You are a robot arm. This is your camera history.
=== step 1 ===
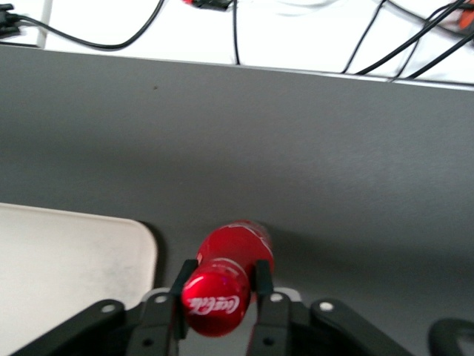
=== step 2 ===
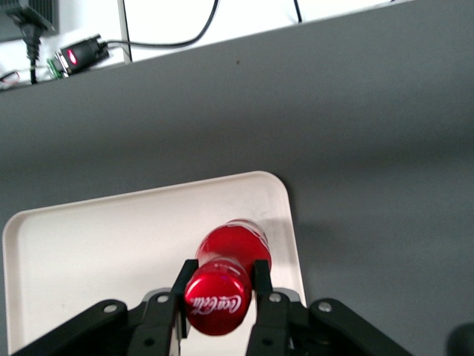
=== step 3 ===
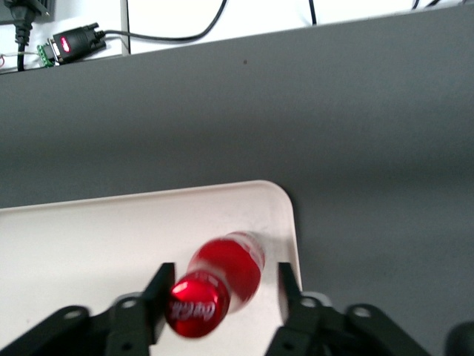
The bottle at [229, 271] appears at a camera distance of 16.2 centimetres.
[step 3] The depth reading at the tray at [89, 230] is 32.7 centimetres.
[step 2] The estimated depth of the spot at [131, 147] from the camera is 37.4 centimetres.
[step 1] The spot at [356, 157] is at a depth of 29.3 centimetres.
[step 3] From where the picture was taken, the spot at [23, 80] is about 36.7 centimetres away.
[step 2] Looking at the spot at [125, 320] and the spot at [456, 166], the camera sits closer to the spot at [125, 320].
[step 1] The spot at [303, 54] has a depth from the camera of 31.5 centimetres.
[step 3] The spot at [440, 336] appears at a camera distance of 27.3 centimetres.
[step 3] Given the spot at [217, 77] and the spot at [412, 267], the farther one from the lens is the spot at [217, 77].
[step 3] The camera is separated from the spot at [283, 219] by 30.5 centimetres.
